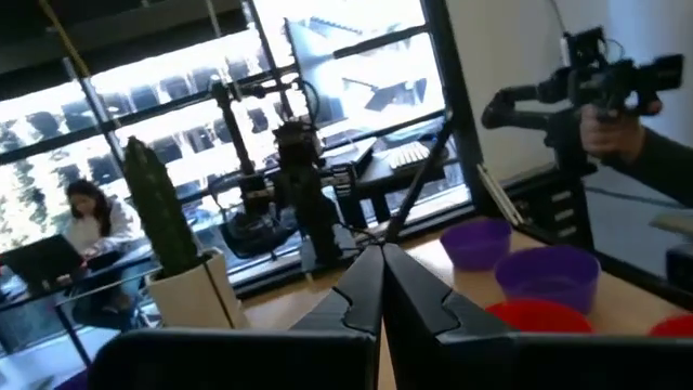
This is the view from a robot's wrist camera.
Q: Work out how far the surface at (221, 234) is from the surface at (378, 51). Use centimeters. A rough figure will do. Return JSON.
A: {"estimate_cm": 221}
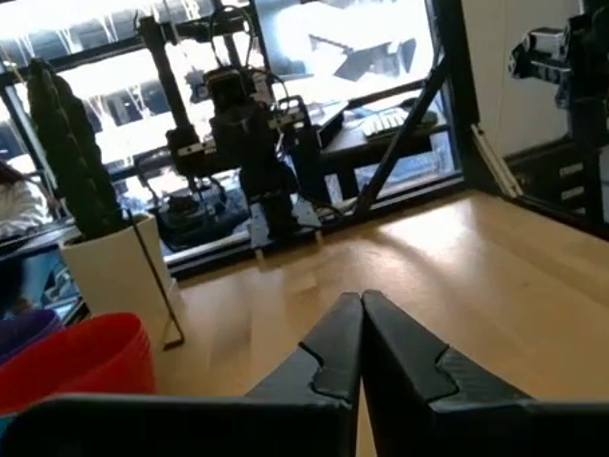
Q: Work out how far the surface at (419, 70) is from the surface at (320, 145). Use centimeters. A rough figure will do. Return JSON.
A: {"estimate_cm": 248}
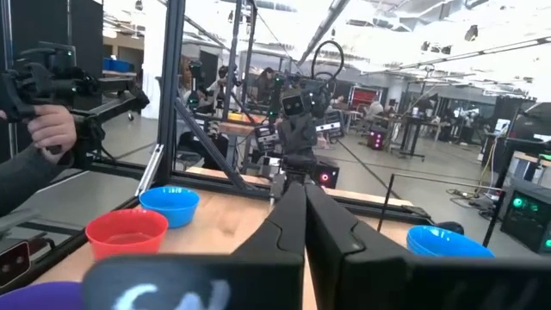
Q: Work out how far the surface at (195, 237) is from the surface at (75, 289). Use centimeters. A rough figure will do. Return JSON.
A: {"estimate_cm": 22}
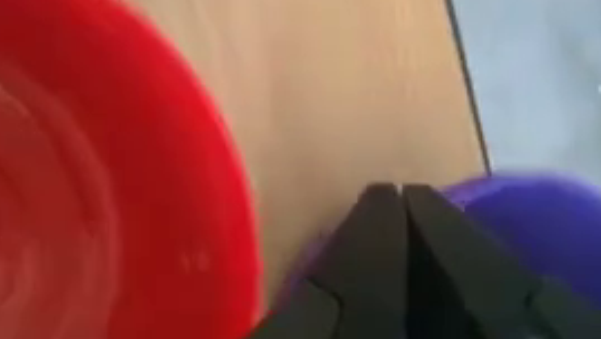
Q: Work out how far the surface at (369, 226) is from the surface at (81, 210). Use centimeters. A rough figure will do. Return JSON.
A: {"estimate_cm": 11}
